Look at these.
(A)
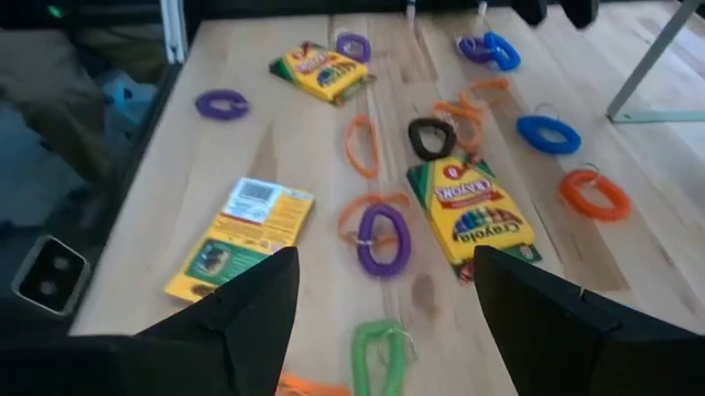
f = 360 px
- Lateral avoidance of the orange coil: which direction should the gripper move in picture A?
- Left
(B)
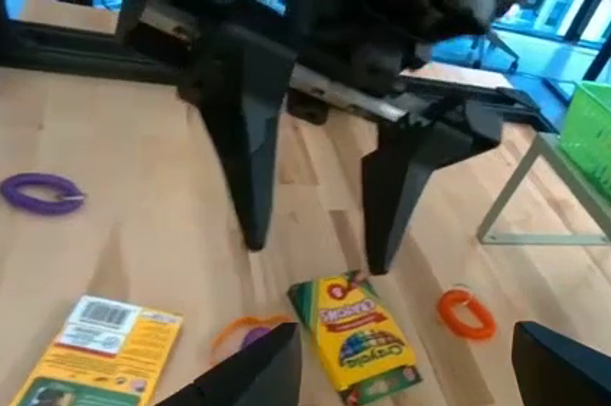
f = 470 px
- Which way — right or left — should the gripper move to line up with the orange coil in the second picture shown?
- Right
